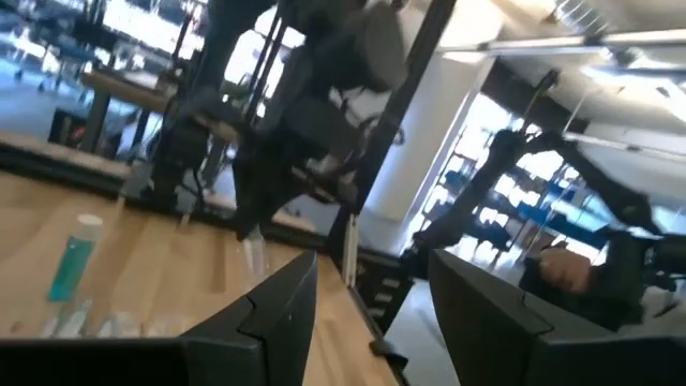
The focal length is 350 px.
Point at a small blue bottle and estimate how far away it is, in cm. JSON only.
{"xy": [84, 236], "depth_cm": 34.7}
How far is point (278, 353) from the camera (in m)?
0.063
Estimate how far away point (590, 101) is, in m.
4.428
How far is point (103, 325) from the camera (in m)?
0.341
